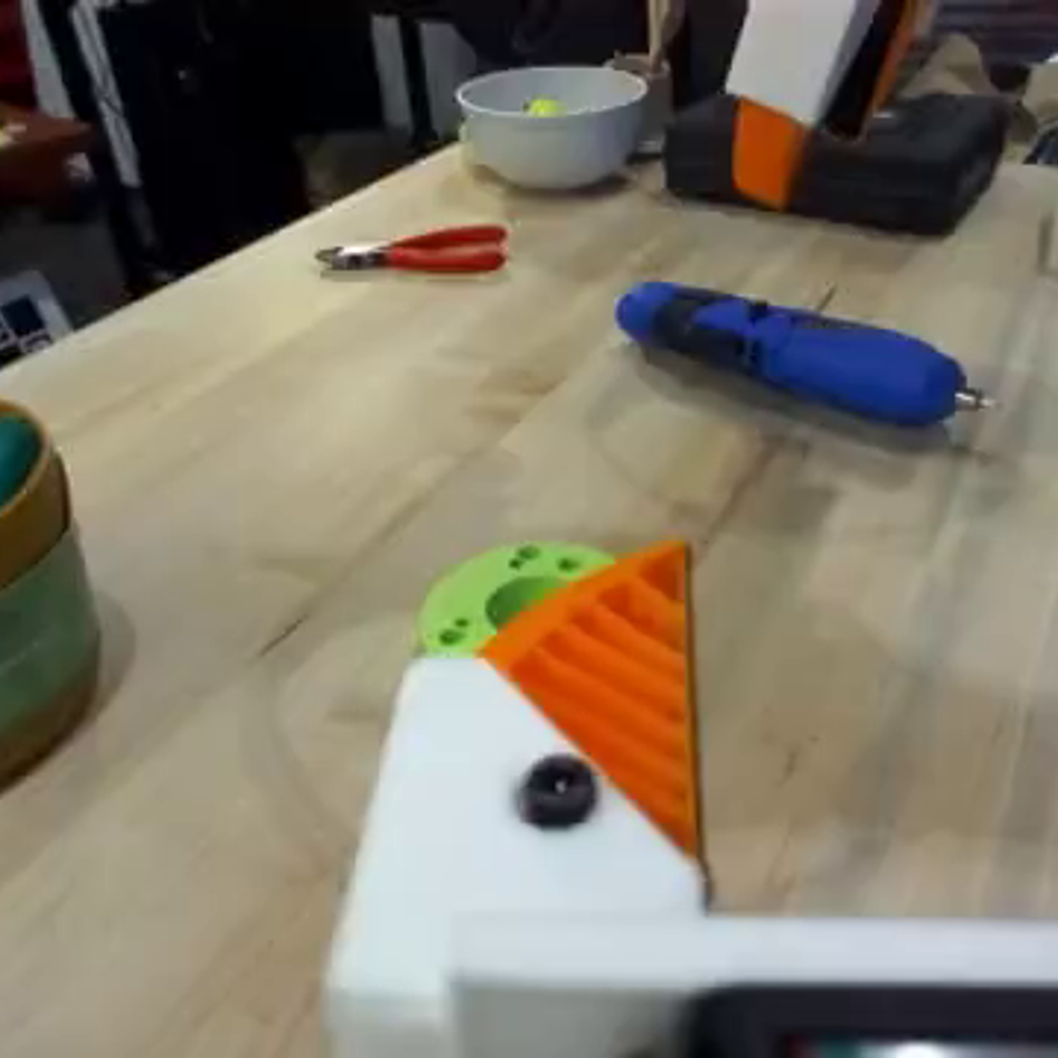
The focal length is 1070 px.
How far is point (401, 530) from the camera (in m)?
0.493
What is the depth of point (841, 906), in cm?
32.9
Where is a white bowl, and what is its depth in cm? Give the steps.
Position in the image: (551, 124)
Edges: (462, 127), (642, 127)
Span in the image = 642 − 462 = 180 px
Real span ≈ 14.0 cm
Depth = focal length × real span / span in the image = 1070 × 14.0 / 180 = 83.2 cm
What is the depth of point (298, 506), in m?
0.511
